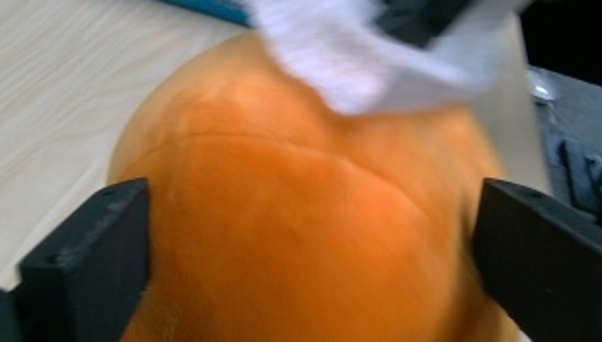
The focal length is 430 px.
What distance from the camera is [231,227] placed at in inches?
3.29

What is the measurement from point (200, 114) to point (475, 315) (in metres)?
0.071

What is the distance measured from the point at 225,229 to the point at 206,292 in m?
0.013

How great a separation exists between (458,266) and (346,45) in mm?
57

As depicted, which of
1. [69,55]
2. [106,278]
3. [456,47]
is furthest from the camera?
[69,55]

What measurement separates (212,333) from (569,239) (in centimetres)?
6.5

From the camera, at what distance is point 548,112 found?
59.31 inches

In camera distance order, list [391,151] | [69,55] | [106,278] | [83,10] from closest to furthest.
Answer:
1. [106,278]
2. [391,151]
3. [69,55]
4. [83,10]

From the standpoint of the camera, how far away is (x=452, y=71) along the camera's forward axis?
0.121 m

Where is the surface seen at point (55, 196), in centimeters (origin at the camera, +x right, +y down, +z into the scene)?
(-10.9, 1.1, 18.1)

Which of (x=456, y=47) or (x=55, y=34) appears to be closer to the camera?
(x=456, y=47)

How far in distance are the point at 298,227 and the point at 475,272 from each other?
1.60 inches

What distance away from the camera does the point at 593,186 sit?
127.4 cm

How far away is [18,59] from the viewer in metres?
0.235

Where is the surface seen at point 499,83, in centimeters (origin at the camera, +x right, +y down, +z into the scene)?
(14.2, -6.3, 31.4)

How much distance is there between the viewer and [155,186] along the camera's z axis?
0.293 ft

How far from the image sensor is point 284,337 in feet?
0.260

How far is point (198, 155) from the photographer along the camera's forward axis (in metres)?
0.087

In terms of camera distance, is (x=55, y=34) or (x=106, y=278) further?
(x=55, y=34)

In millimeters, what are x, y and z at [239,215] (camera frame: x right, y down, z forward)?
(-12, 9, 84)

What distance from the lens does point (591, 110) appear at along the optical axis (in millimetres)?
1567

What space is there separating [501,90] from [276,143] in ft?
0.884
